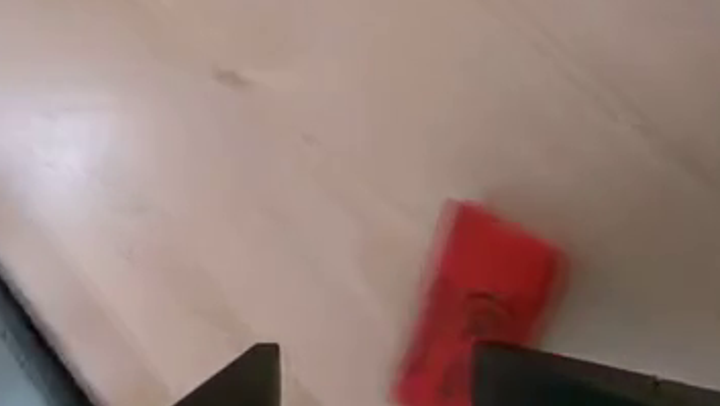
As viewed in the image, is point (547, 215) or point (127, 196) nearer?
point (547, 215)

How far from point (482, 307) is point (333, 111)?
0.151 feet

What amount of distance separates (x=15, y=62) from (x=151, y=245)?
0.075 meters

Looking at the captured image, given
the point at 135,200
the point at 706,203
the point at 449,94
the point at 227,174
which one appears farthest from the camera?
the point at 135,200

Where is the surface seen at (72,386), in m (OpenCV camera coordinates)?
(-0.106, 0.067, 0.231)

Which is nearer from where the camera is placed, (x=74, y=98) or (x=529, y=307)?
(x=529, y=307)

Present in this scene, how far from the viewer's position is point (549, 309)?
108mm

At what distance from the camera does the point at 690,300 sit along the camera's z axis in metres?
0.095

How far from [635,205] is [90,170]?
14.7cm

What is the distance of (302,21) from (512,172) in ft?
0.162

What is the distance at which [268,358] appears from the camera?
0.094 m

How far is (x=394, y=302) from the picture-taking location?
5.06 inches

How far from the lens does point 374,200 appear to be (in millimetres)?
126

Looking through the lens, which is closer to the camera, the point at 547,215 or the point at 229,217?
the point at 547,215

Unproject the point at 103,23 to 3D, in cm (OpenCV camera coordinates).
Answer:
(-6.4, -4.5, 16.5)

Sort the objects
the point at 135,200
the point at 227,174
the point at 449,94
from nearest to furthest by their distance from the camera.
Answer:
the point at 449,94 < the point at 227,174 < the point at 135,200

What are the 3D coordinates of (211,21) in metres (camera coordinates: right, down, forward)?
(-0.032, -0.038, 0.142)

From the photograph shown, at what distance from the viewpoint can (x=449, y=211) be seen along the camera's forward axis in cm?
11.6

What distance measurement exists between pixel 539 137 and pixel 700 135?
2.2cm

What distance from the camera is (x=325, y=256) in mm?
138

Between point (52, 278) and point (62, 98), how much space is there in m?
0.068

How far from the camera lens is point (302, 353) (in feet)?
0.489

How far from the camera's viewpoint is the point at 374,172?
4.91 inches
